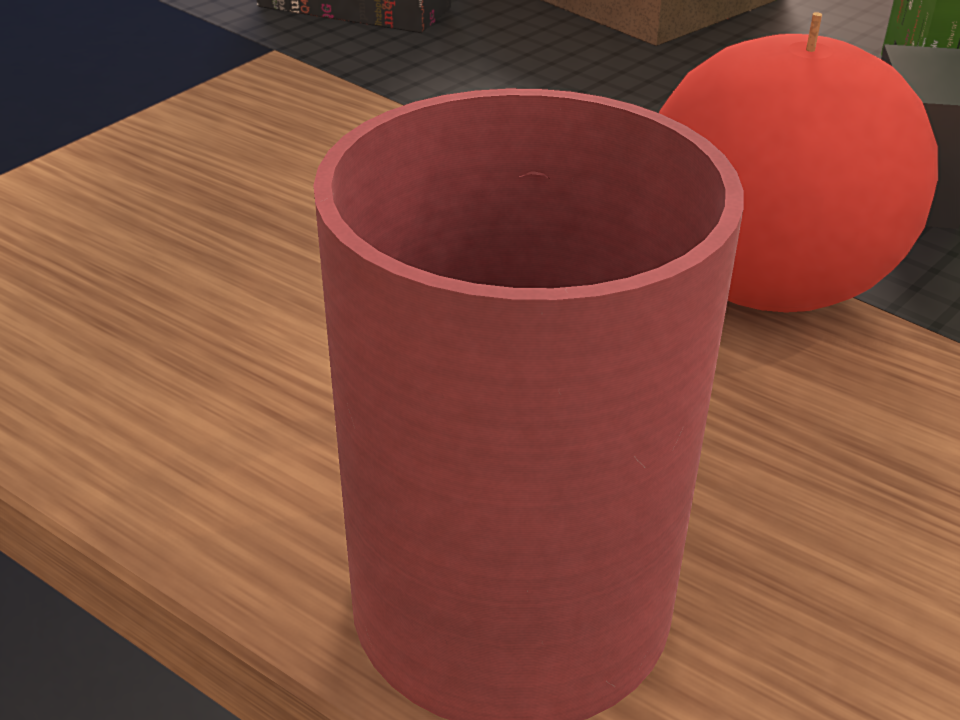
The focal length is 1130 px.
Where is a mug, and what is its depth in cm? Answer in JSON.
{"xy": [521, 395], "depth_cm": 17.6}
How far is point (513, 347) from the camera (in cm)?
17.0
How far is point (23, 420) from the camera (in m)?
0.306
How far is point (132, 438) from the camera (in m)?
0.300
